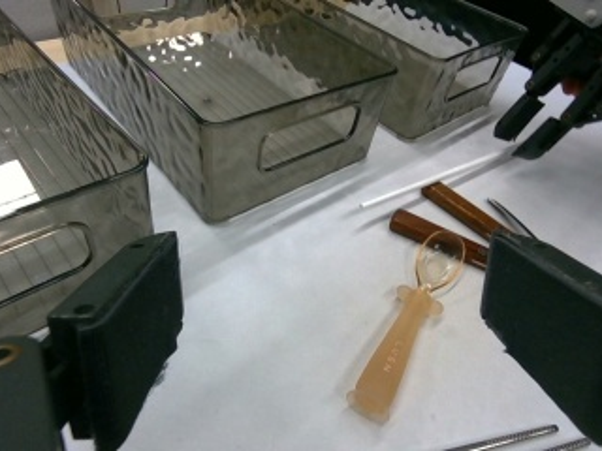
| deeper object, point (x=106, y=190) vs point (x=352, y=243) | Point (x=352, y=243) |
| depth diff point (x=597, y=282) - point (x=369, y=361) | -130 millimetres |
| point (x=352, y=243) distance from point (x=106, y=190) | 153 millimetres |
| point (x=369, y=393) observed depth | 188 millimetres |
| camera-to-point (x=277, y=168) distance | 260 millimetres |
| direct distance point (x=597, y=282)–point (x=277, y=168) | 205 millimetres |
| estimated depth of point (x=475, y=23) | 418 millimetres |
